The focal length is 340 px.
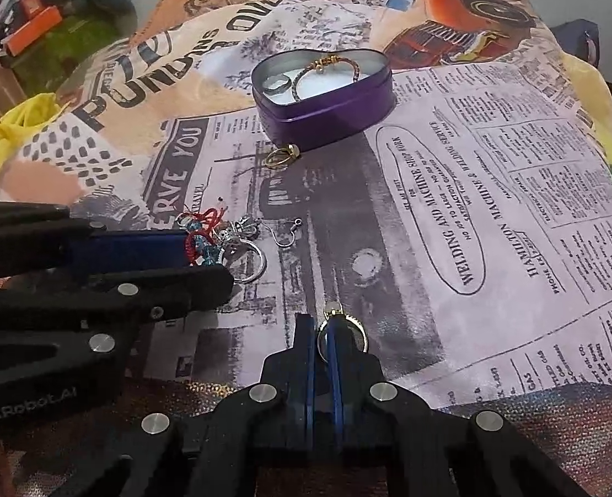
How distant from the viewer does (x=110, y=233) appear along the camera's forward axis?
0.13m

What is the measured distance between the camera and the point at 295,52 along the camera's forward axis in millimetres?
241

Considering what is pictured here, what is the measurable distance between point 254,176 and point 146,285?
0.342 ft

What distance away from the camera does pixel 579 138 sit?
0.577 feet

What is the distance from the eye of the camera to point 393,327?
0.12m

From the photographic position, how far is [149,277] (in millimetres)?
109

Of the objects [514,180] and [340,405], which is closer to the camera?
[340,405]

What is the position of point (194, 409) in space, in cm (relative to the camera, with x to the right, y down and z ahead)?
(-3.8, 5.4, 10.2)

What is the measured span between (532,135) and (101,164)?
0.29 meters

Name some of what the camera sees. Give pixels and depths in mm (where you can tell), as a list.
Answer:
- small ring (282, 85)
- gold ring (360, 329)
- newspaper-print cloth (518, 264): 123 mm
- silver hook earring (290, 237): 156 mm

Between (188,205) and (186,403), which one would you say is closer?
(186,403)

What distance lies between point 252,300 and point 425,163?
0.12m

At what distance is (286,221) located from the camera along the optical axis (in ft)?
0.53

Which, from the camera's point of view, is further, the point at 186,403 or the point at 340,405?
the point at 186,403

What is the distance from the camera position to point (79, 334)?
72 millimetres

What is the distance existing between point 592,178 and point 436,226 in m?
0.12

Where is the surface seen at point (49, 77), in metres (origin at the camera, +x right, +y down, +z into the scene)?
(-1.214, -0.793, 1.108)

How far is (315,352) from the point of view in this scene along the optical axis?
103mm
